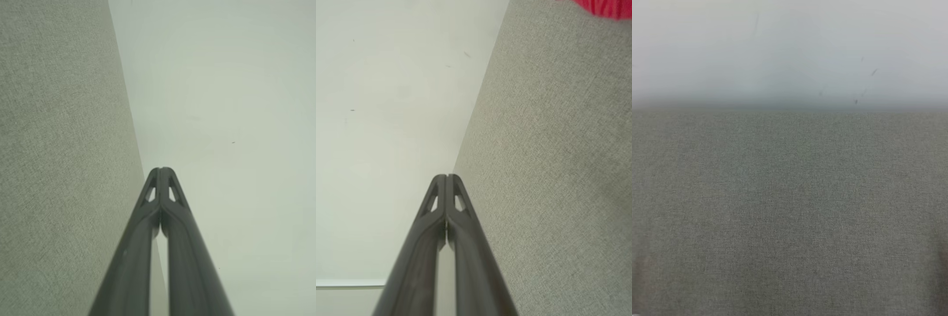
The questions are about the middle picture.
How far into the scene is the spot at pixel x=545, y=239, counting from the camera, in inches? 7 in
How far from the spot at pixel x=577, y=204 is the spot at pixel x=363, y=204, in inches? 26 in
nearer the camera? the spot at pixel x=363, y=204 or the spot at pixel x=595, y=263 The spot at pixel x=595, y=263
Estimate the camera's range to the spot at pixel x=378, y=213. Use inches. 27 in
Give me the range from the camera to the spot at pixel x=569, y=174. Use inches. 6 in
